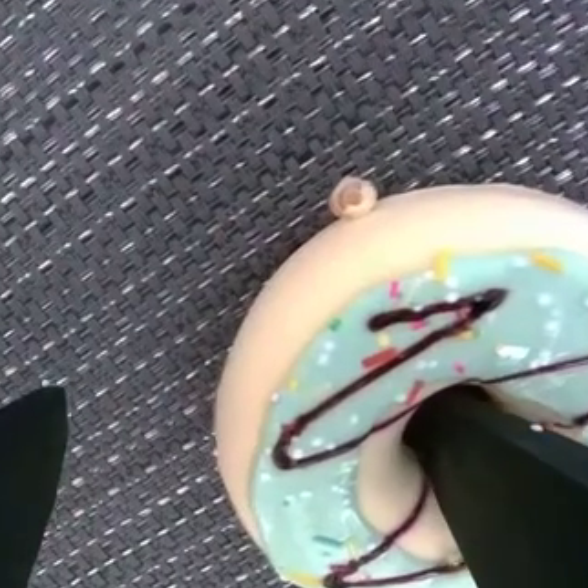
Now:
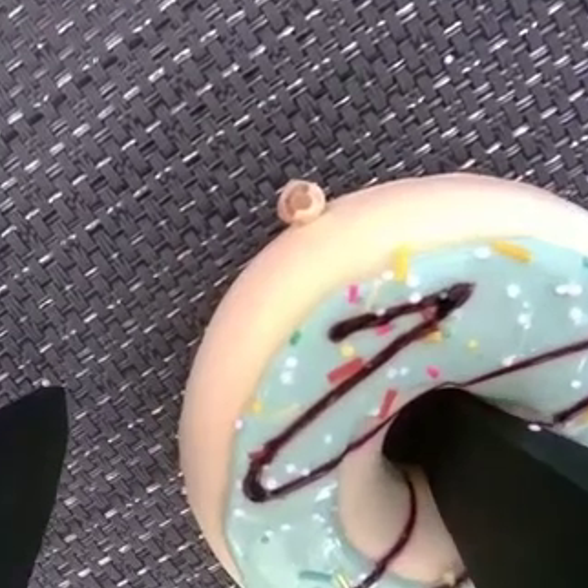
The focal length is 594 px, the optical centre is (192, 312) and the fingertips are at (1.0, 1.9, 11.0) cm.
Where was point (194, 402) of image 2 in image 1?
[234, 372]
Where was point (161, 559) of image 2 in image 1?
[197, 511]
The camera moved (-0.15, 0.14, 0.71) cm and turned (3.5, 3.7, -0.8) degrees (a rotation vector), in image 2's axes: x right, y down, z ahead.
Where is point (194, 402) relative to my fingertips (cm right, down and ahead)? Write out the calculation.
Same point in image 1: (234, 372)
Lens distortion: small
Without the rotation = (234, 372) rotated by (-3.5, -3.7, 0.8) degrees = (195, 409)
Shift in y = 409 - 402 = 7 px, too small to triangulate
Depth by eye ≈ 9.5 cm
Right of the camera = (x - centre x) × depth / focal length = (194 - 192) × 9.5 / 594 = 0.0 cm
Down from the camera = (y - centre y) × depth / focal length = (402 - 312) × 9.5 / 594 = 1.4 cm
From the fingertips = (right, down, depth) - fingertips = (0.0, 1.4, 9.5) - (1.0, 1.9, 11.0) = (-1.0, -0.5, -1.5) cm
Between the fingers? yes
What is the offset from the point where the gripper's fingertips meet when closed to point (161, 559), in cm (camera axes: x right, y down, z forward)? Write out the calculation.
Same point in image 1: (197, 511)
Lens distortion: small
Without the rotation = (197, 511) rotated by (-3.5, -3.7, 0.8) degrees = (155, 552)
Shift in y = 552 - 559 = -7 px, too small to triangulate
Depth by eye ≈ 12.3 cm
Right of the camera = (x - centre x) × depth / focal length = (161 - 192) × 12.3 / 594 = -0.6 cm
Down from the camera = (y - centre y) × depth / focal length = (559 - 312) × 12.3 / 594 = 5.1 cm
From the fingertips = (right, down, depth) - fingertips = (-0.6, 5.1, 12.3) - (1.0, 1.9, 11.0) = (-1.6, 3.2, 1.3) cm
Between the fingers? no
